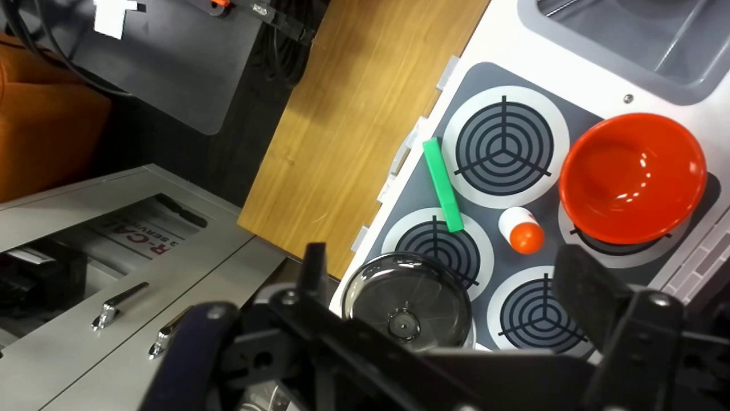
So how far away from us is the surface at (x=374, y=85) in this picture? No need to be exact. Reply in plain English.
Around 90 centimetres.
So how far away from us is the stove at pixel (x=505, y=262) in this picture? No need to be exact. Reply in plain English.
Around 43 centimetres.
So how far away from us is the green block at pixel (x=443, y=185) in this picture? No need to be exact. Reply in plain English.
Around 39 centimetres.
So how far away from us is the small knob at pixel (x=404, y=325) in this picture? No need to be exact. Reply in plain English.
Around 37 centimetres.
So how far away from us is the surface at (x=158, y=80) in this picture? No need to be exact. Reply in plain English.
Around 54 centimetres.
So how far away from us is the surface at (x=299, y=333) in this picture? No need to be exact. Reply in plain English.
Around 10 centimetres.
